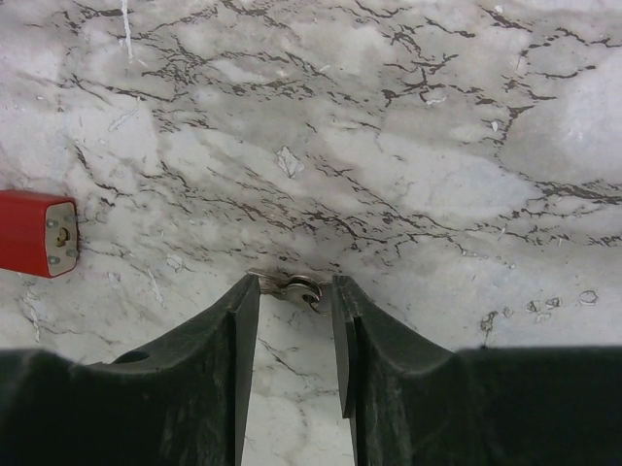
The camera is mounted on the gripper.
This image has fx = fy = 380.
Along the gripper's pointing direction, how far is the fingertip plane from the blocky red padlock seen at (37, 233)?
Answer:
To be level with the blocky red padlock seen at (37, 233), the gripper must still advance 0.7 inches.
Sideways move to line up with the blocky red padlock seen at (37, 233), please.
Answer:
The off-center distance of the blocky red padlock seen at (37, 233) from the gripper centerline is 4.1 inches to the left.
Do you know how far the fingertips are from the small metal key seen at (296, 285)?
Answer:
The straight-line distance between the gripper tips and the small metal key seen at (296, 285) is 0.3 inches.
